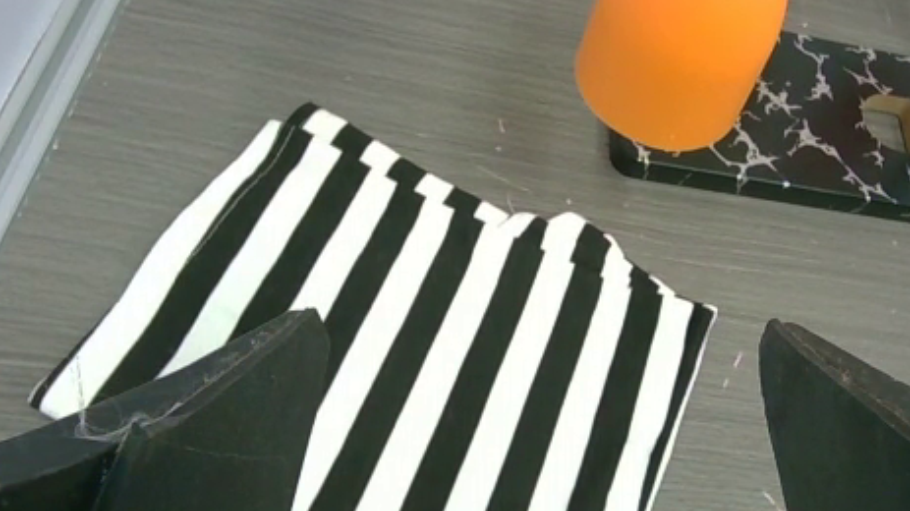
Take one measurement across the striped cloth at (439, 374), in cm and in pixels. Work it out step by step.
Actual size ≈ 28.6 cm
Edge pixels: (149, 253), (662, 468)
Size in the image = √((662 − 149)² + (468 − 253)²) = 556 px
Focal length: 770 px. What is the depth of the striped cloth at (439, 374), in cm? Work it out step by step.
Depth = focal length × actual size / size in the image = 770 × 28.6 / 556 = 39.6 cm
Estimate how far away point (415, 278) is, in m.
0.42
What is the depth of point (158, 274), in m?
0.39
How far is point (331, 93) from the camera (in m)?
0.47
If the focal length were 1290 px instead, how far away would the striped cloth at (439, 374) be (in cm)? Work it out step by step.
Depth = focal length × actual size / size in the image = 1290 × 28.6 / 556 = 66.4 cm
